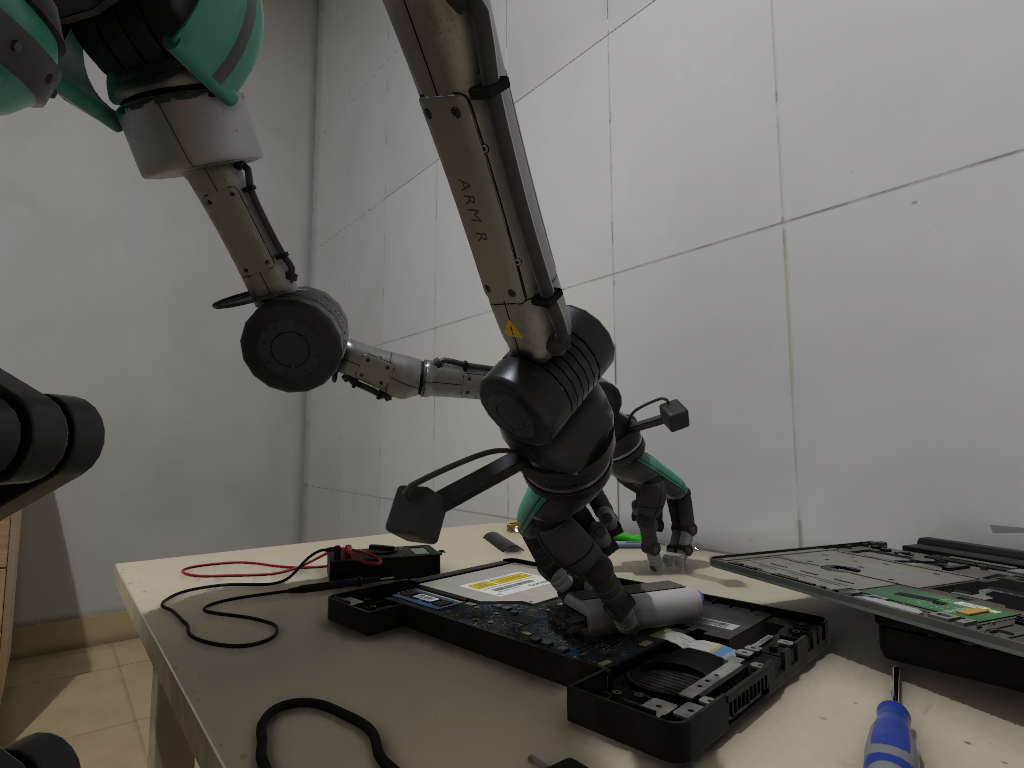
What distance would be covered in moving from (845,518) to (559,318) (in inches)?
23.76

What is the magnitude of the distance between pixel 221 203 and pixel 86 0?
166 mm

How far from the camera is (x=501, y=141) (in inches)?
8.55

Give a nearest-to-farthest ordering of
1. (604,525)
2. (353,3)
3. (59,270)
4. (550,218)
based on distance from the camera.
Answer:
(604,525), (550,218), (59,270), (353,3)

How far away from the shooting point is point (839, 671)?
0.397 metres

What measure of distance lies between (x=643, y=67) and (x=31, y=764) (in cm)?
112.1

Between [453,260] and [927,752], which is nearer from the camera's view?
[927,752]

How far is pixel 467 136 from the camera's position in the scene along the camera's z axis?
22.0cm

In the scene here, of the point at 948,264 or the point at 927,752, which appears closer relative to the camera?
the point at 927,752

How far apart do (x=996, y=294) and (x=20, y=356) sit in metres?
2.242

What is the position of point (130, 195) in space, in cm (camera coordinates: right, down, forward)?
(-126.1, -62.3, 191.0)

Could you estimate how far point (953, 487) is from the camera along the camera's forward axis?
616 mm

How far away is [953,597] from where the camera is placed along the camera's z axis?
411 mm

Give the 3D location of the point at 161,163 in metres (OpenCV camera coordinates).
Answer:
(-0.292, -0.184, 0.482)

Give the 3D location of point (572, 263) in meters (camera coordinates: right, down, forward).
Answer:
(0.115, -0.229, 1.100)

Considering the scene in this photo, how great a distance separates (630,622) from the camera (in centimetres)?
41.0

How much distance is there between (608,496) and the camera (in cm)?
99.4

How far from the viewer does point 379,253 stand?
177.8 cm

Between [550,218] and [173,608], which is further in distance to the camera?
[550,218]

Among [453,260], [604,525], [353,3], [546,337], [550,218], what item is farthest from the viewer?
[353,3]

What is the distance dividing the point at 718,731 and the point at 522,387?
0.210 m

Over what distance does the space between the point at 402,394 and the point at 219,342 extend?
5.585ft

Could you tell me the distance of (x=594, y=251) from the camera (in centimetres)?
105.6
